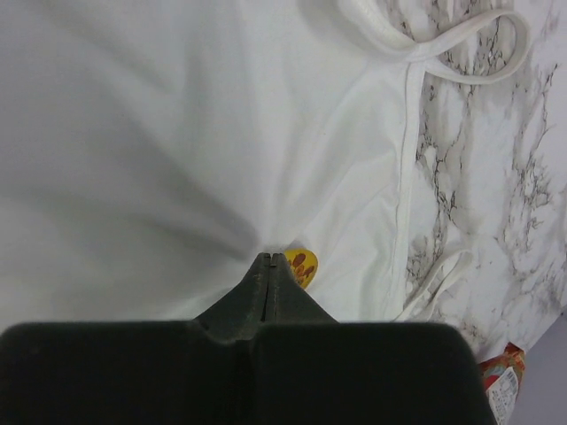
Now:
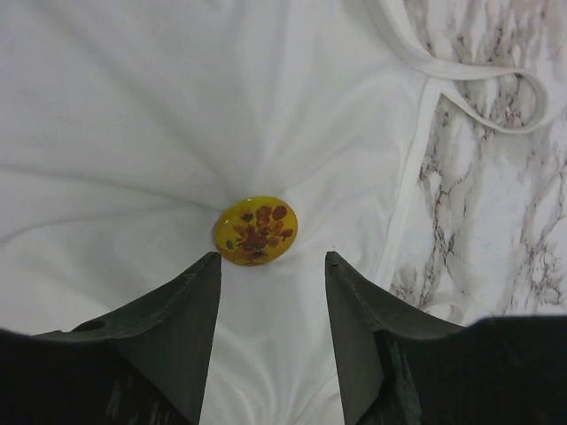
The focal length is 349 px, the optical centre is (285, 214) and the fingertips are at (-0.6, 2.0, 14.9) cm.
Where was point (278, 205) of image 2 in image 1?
[296, 255]
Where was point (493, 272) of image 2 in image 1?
[491, 205]
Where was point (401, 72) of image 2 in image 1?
[382, 69]
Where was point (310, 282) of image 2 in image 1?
[333, 295]
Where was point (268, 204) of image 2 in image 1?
[287, 258]
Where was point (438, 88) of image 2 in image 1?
[421, 70]
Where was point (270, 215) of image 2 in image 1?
[291, 266]
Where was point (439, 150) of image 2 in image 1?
[430, 125]
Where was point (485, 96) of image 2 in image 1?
[466, 52]
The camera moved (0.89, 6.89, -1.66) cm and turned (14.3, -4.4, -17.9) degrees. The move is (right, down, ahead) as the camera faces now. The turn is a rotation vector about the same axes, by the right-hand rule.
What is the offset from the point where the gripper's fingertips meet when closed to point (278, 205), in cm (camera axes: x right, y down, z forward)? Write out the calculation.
Match in image 1: (296, 255)
Lens distortion: small
Corrected for the turn = (296, 255) rotated by (-14.3, 4.4, 17.9) degrees = (296, 353)
Parallax in y = 353 − 205 = 148 px
Pixels from centre = 353 − 214 = 139 px
Depth = (focal length × move down − pixels from centre × move ahead) / parallax = (349 × 6.89 − 139 × (-1.66)) / 148 = (2404.61 − (-230.74)) / 148 = 2635.35 / 148 = 17.8 cm
Right of the camera = (x − centre x) × depth / focal length = (278 − 285) × 17.8 / 349 = -0.4 cm
Down from the camera = (y − centre y) × depth / focal length = (205 − 214) × 17.8 / 349 = -0.5 cm
Offset = (right, down, depth) − fingertips = (-0.4, -0.5, 17.8) − (-0.6, 2.0, 14.9) = (0.2, -2.5, 2.9) cm
Between the fingers? no
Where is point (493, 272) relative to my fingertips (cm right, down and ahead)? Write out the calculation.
Match in image 1: (491, 205)
Lens distortion: small
Corrected for the turn = (491, 205) rotated by (-14.3, 4.4, 17.9) degrees = (518, 370)
Parallax in y = 370 − 272 = 98 px
Pixels from centre = 370 − 214 = 156 px
Depth = (focal length × move down − pixels from centre × move ahead) / parallax = (349 × 6.89 − 156 × (-1.66)) / 98 = (2404.61 − (-258.96)) / 98 = 2663.57 / 98 = 27.2 cm
Right of the camera ≈ 16.4 cm
Down from the camera ≈ 4.6 cm
Offset = (right, down, depth) − fingertips = (16.4, 4.6, 27.2) − (-0.6, 2.0, 14.9) = (17.0, 2.6, 12.3) cm
Between the fingers? no
